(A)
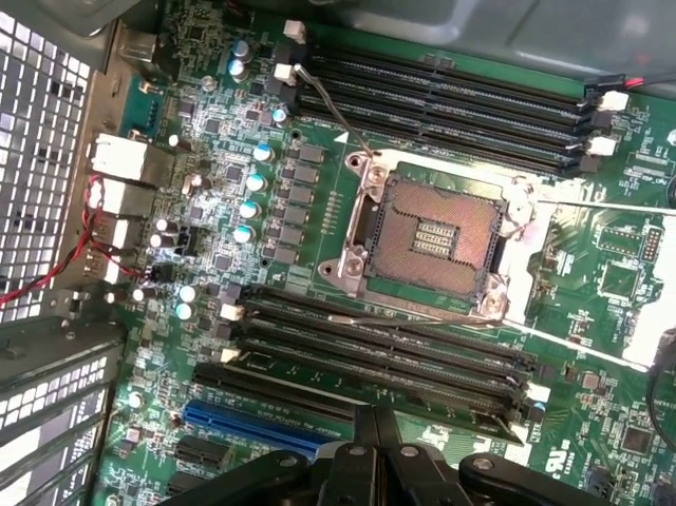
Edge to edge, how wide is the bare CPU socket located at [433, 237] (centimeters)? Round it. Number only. 6
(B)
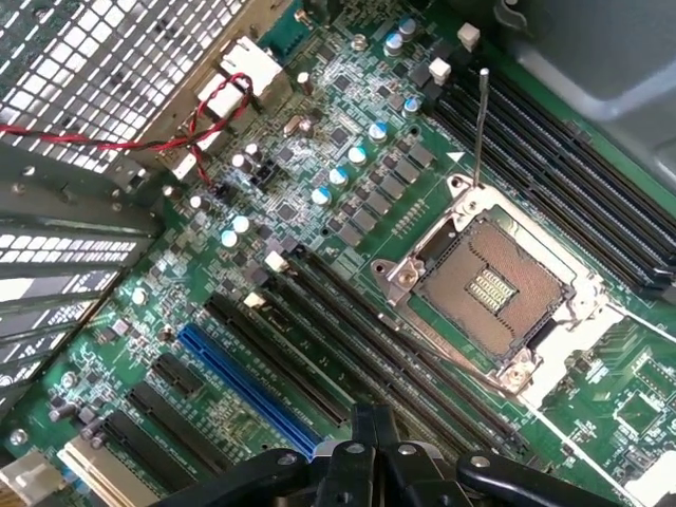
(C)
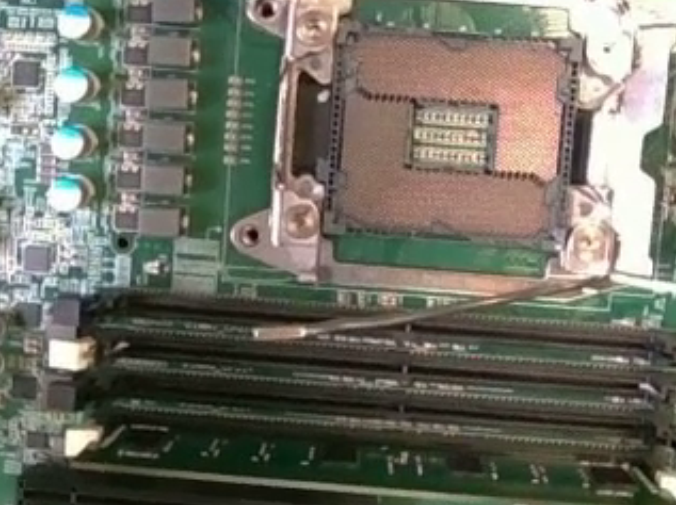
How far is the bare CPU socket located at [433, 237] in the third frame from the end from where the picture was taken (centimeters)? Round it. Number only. 21
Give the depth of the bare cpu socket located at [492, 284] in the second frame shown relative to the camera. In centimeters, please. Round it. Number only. 20
